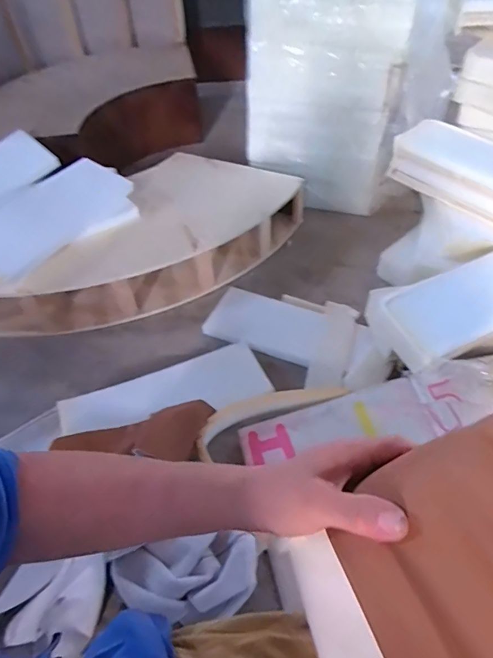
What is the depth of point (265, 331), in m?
1.104
